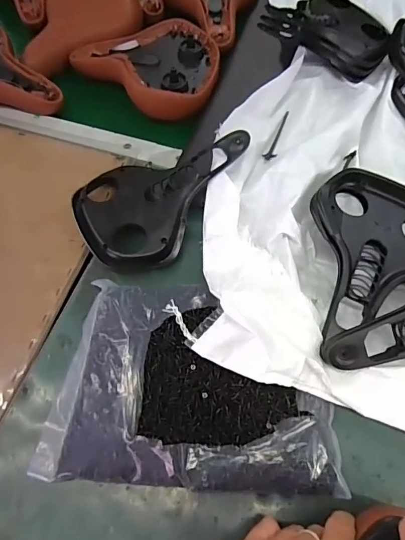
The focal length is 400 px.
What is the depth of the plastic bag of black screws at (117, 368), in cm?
42.2
